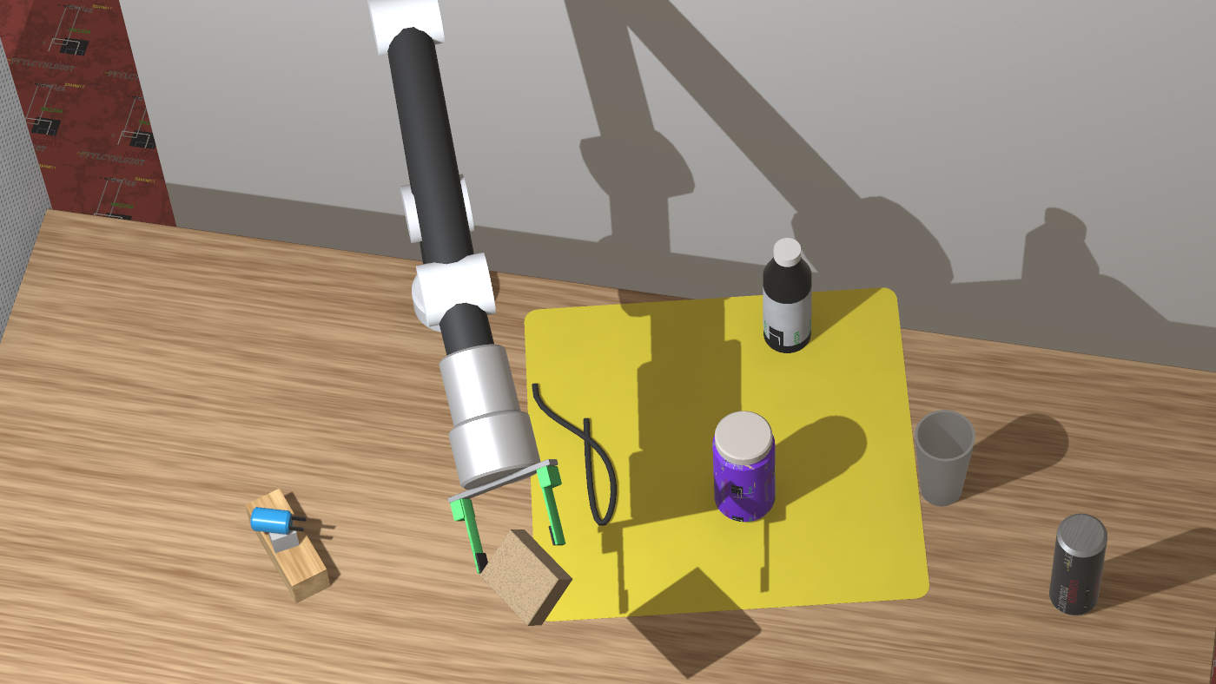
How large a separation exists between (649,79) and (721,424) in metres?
0.665

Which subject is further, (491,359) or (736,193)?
(736,193)

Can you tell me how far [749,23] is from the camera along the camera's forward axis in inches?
162.19

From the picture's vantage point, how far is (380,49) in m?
3.636

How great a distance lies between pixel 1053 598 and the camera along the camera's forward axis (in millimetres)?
3733

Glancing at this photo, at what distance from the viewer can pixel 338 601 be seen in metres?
3.787

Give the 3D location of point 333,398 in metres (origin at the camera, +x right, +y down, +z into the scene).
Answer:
(-0.311, 0.064, 3.932)

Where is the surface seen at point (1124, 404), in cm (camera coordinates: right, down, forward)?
(57.7, 7.0, 388.2)

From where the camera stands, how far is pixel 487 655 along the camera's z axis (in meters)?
3.742

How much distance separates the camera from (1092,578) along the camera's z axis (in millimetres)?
3673

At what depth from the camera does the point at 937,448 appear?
12.488 ft

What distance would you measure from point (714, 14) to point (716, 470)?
25.15 inches

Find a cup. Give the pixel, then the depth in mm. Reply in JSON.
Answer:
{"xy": [943, 455], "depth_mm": 3817}

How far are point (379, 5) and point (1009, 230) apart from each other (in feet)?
3.511

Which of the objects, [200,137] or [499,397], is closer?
[499,397]

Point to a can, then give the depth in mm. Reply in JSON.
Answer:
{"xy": [1078, 564], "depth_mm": 3643}

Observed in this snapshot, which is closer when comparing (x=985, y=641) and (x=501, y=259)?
(x=985, y=641)

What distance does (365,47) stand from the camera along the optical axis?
431.1 cm

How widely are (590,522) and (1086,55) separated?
815mm
